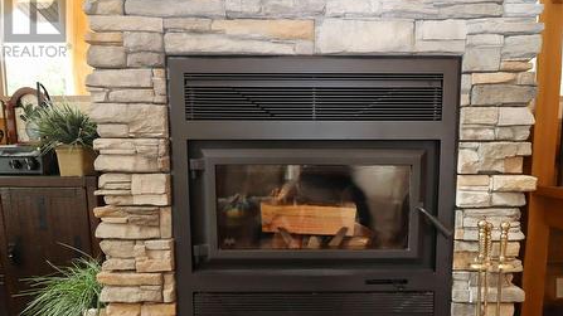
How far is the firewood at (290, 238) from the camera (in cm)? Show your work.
Edges: (277, 232), (301, 245)
Physical size ≈ 10.6 cm
Apparent size = √((301 - 277)² + (245 - 232)²) = 27 px
Focal length ≈ 390 px
Depth = focal length · physical size / apparent size = 390 · 10.6 / 27 = 153.1 cm
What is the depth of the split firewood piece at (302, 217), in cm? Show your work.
Edges: (260, 218), (356, 221)
Physical size ≈ 36.3 cm
Apparent size = √((356 - 260)² + (221 - 218)²) = 96 px
Depth = focal length · physical size / apparent size = 390 · 36.3 / 96 = 147.5 cm
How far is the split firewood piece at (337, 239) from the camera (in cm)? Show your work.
Edges: (346, 226), (331, 248)
Physical size ≈ 9.9 cm
Apparent size = √((346 - 331)² + (248 - 226)²) = 27 px
Depth = focal length · physical size / apparent size = 390 · 9.9 / 27 = 143.0 cm
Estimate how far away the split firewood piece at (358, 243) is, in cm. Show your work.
Edges: (344, 243), (370, 243)
Physical size ≈ 9.5 cm
Apparent size = 370 - 344 = 26 px
Depth = focal length · physical size / apparent size = 390 · 9.5 / 26 = 142.5 cm
